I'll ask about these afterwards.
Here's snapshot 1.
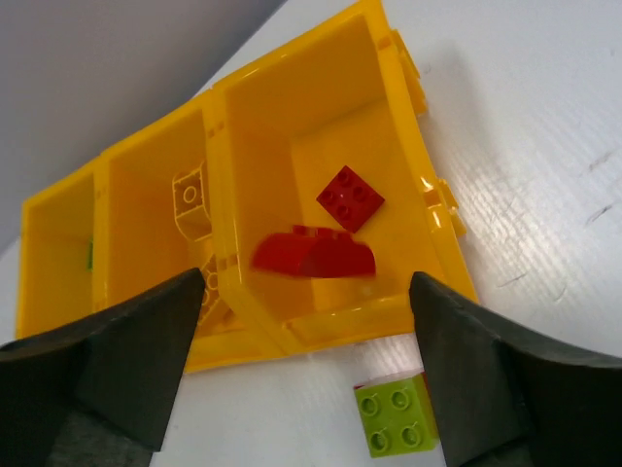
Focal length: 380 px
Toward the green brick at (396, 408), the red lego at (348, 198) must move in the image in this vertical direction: down.
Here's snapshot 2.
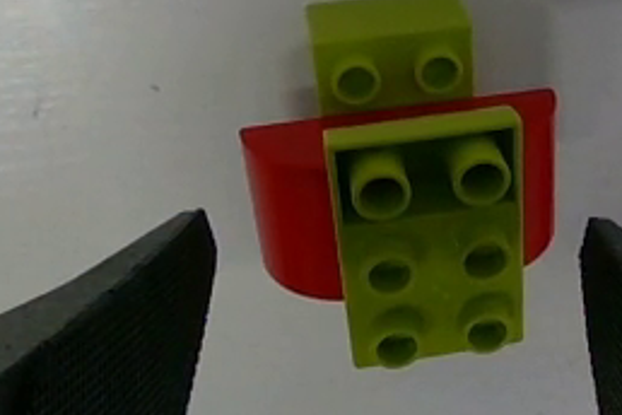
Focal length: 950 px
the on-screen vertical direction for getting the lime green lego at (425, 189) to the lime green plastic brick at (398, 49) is up
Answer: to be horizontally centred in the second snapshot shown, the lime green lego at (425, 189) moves left.
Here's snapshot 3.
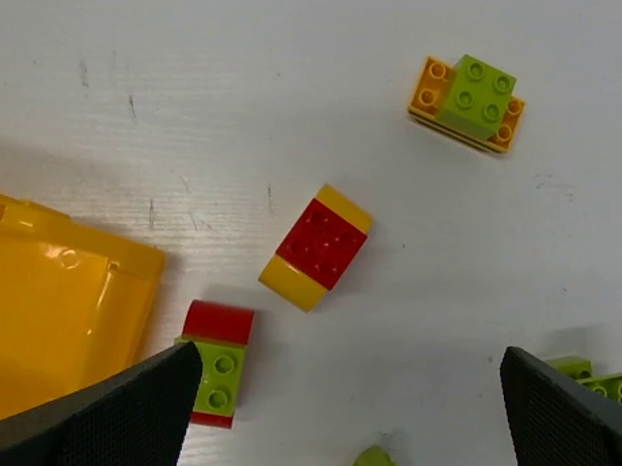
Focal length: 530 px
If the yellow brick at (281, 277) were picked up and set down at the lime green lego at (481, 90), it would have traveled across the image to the right.
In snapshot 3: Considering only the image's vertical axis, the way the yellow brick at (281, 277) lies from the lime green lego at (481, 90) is down.
